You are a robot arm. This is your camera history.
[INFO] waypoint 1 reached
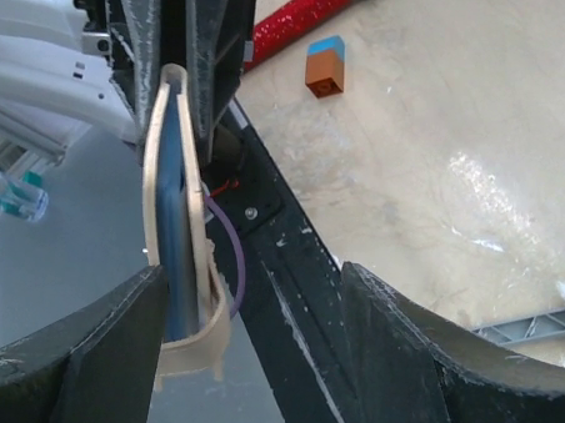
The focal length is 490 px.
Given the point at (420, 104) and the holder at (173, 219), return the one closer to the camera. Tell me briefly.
The closer one is the holder at (173, 219).

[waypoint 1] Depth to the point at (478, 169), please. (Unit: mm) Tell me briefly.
The depth is 437 mm.

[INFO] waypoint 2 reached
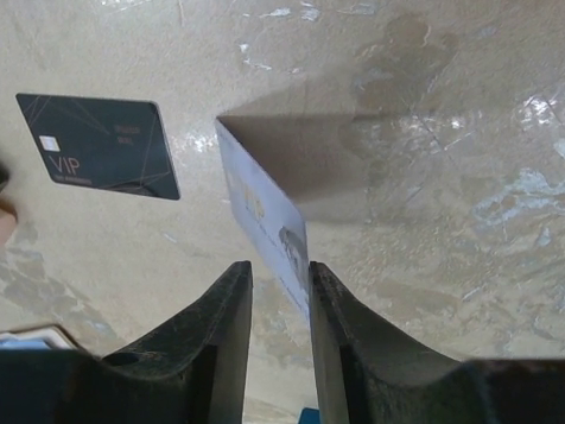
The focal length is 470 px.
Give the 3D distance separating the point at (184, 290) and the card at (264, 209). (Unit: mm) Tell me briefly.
Close to 120 mm.

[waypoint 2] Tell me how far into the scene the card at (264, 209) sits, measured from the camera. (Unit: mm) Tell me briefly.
Looks like 187 mm.

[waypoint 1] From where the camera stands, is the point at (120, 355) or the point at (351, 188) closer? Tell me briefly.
The point at (120, 355).

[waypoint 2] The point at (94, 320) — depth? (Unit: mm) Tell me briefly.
346 mm.

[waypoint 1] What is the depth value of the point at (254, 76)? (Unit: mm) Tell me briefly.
The depth is 622 mm.

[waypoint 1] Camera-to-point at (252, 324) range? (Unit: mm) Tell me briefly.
I'd estimate 486 mm.

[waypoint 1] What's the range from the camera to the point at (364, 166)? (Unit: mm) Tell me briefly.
Approximately 496 mm.

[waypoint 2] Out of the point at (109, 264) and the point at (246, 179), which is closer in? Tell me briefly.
The point at (246, 179) is closest.

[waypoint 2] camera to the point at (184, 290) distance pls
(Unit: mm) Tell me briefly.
I'd say 284 mm.

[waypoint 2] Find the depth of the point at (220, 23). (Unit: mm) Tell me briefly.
Approximately 176 mm.

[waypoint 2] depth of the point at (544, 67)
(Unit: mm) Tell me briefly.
Estimated at 148 mm.

